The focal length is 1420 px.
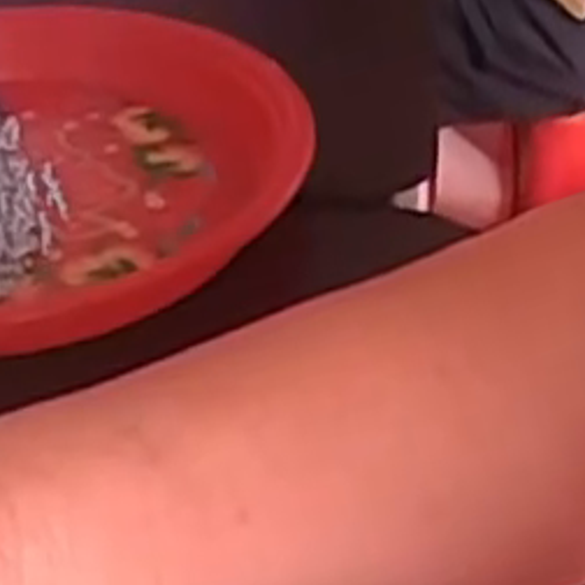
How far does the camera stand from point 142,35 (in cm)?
59.7

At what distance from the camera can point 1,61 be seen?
61.5cm

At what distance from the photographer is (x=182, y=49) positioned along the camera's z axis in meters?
0.58

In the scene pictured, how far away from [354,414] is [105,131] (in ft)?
1.01

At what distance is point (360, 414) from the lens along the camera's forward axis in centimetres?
30.3

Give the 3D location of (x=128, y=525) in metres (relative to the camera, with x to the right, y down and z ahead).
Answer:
(-0.030, 0.043, 0.261)

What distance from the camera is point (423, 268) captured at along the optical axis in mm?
358

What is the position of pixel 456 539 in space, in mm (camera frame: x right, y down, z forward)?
(36, 54, 315)

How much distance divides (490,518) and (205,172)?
255mm

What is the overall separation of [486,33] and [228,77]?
747 millimetres

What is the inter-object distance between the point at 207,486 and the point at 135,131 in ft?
1.06

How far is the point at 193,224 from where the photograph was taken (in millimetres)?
508

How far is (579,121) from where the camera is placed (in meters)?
1.29

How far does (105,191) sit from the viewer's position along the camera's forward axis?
53.8 centimetres

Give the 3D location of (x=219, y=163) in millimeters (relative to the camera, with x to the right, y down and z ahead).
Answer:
(-28, -49, 543)

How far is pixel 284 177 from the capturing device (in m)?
0.50

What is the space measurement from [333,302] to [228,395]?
5.7 cm
